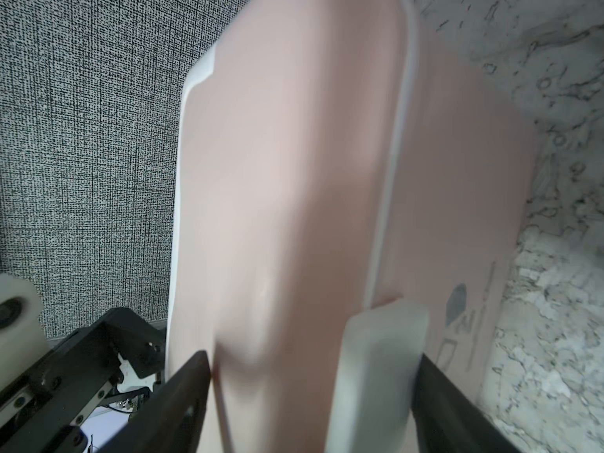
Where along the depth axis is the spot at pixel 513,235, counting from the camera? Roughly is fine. 14 cm
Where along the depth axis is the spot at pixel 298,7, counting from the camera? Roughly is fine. 6 cm
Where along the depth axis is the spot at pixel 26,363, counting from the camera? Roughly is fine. 19 cm
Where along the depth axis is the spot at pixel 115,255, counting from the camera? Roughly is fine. 56 cm
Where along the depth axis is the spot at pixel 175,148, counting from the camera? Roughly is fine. 53 cm
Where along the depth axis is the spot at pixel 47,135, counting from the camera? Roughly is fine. 43 cm
